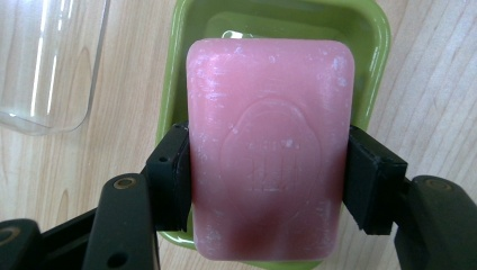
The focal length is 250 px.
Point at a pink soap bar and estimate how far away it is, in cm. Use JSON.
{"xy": [270, 86], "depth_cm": 6.3}
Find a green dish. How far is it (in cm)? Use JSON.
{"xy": [348, 21], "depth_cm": 10.3}
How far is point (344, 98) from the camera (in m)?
0.066
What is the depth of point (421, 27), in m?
0.124
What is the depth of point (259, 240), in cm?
7.5
